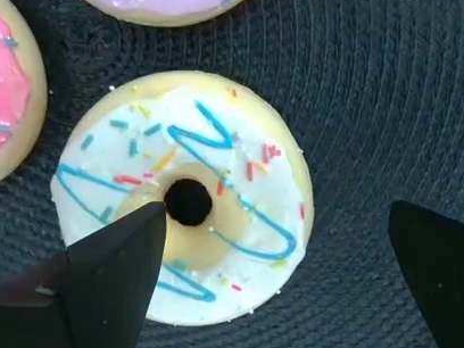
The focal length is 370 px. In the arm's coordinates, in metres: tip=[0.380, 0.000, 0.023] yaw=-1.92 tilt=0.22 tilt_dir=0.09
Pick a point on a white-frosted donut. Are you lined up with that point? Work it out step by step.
White-frosted donut: pixel (181, 135)
Going straight down, the gripper lands at: (286, 221)
Gap right in the image ~ -0.027 m
Gap up in the image ~ 0.025 m
Image right, in the arm's axes = (cos(yaw), sin(yaw)) = (cos(-1.92), sin(-1.92)) = (-0.342, -0.940)
Image up, in the arm's axes = (-sin(yaw), cos(yaw)) = (0.940, -0.342)
Move = gap right * image right + gap up * image up = -0.027 * (-0.342, -0.940) + 0.025 * (0.940, -0.342) = (0.033, 0.017) m
New position = tip + move = (0.380, 0.000) + (0.033, 0.017) = (0.413, 0.017) m
Length of the move = sqrt(0.033**2 + 0.017**2) = 0.037 m
Lined up (within 0.02 m)? 0.037 >= 0.02, so no
